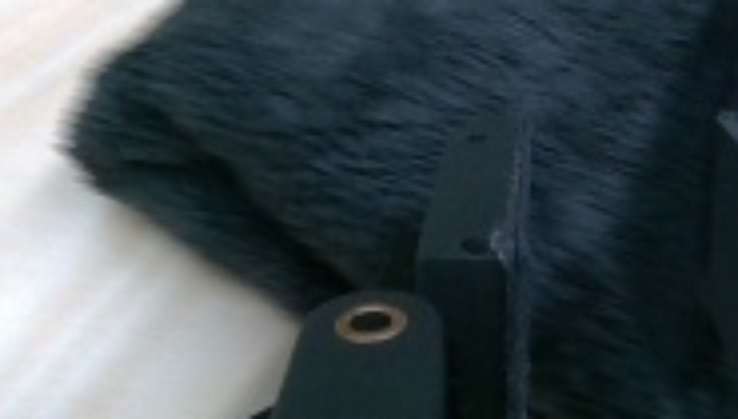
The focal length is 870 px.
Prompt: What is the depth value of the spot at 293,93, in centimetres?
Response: 14.8 cm

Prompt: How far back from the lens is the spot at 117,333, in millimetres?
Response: 157 mm

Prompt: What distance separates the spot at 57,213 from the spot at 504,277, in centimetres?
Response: 11.1 cm

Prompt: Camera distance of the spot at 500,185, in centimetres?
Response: 8.9 cm

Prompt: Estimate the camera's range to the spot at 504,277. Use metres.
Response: 0.077 m

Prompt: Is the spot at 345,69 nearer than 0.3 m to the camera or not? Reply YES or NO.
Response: YES

